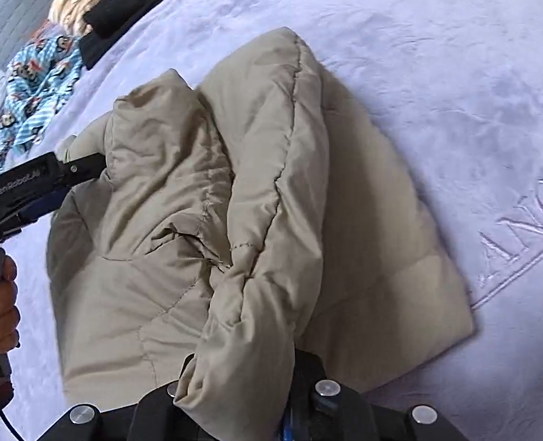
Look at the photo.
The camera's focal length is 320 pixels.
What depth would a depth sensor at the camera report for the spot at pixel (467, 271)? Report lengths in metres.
0.163 m
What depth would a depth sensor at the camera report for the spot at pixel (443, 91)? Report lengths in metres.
0.204 m
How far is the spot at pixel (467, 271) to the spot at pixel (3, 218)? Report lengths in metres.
0.299 m
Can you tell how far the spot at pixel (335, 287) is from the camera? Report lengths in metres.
0.170 m
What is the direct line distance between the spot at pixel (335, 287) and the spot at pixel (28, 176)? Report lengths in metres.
0.217 m
